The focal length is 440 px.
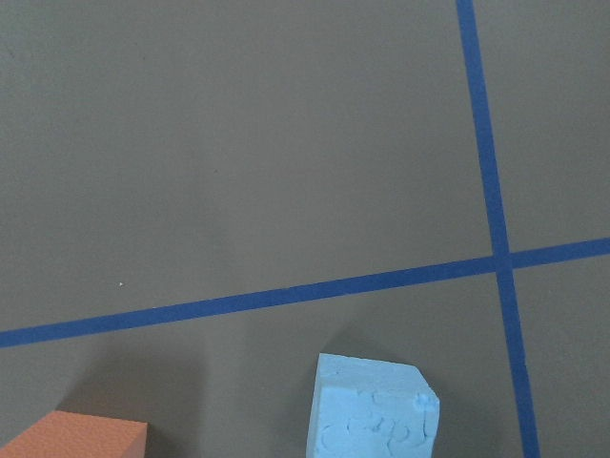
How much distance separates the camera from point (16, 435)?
275mm

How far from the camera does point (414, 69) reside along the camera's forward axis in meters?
0.267

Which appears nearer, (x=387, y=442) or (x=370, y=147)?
(x=387, y=442)

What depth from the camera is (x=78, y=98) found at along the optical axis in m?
0.270

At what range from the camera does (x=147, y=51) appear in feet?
0.883

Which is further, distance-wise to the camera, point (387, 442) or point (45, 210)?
point (45, 210)

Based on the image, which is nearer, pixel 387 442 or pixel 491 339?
pixel 387 442

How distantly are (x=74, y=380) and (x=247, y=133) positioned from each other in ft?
0.611

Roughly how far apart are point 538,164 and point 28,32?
12.68 inches

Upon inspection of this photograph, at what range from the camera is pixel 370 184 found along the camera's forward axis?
0.882 ft

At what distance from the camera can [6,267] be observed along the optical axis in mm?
273

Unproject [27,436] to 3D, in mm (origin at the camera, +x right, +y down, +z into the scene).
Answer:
(-153, 113, 242)

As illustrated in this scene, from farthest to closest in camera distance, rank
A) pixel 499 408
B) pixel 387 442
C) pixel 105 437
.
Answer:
pixel 499 408 > pixel 105 437 > pixel 387 442

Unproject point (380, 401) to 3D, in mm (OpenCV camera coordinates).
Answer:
(35, 79, 206)

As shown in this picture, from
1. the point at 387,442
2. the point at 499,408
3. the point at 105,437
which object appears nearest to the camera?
the point at 387,442

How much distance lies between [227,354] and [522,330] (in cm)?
18.1

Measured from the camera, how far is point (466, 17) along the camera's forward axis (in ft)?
0.873

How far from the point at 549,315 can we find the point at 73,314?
29.1cm

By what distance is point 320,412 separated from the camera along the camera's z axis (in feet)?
0.684

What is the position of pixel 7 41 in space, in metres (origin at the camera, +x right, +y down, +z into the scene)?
(-0.183, -0.117, 0.270)

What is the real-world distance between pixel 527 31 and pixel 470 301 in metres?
0.167

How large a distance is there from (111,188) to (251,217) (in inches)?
3.43

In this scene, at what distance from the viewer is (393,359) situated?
0.888 feet
